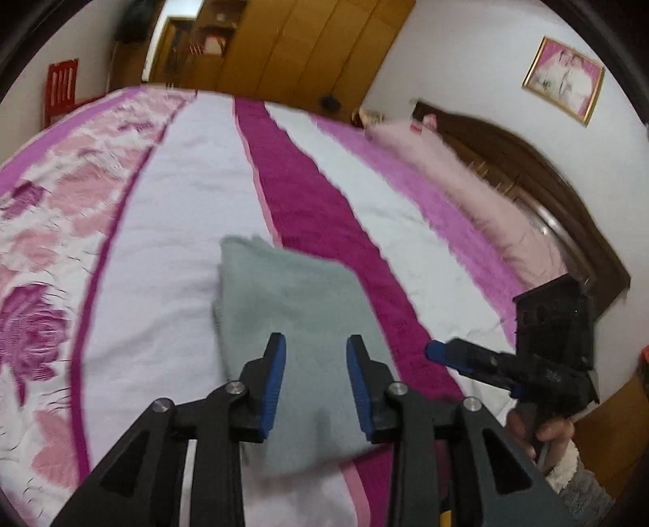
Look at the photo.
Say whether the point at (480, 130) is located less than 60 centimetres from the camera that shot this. No
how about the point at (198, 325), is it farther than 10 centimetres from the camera Yes
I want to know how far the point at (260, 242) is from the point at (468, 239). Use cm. 73.9
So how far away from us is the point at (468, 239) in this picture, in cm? 71.4
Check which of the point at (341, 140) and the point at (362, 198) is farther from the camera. point at (341, 140)
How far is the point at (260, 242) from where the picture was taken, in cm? 26.1
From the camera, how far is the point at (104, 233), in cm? 20.9
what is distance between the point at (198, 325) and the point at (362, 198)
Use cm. 46.1
